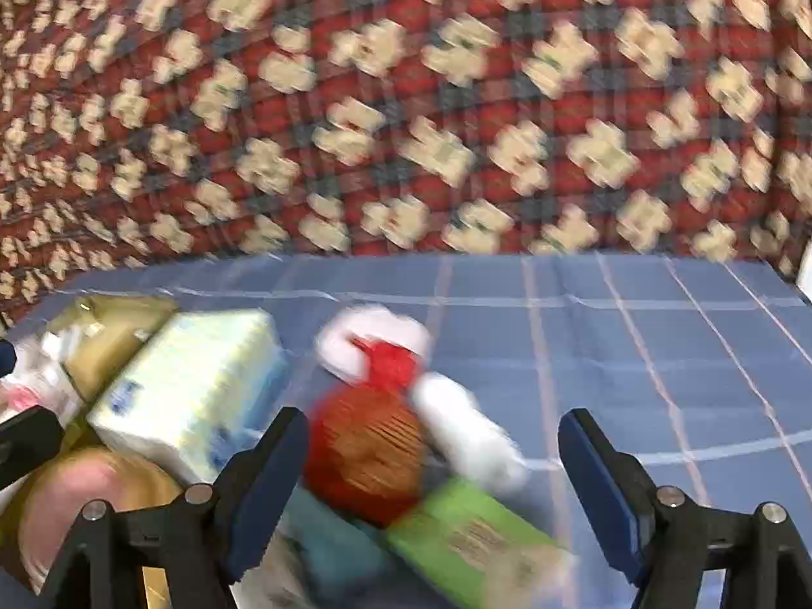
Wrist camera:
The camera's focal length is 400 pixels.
the white sponge located at (x=476, y=447) ↔ the red pouch located at (x=364, y=461) distance: 5.7 cm
the white sponge located at (x=476, y=447) span across: 3.1 cm
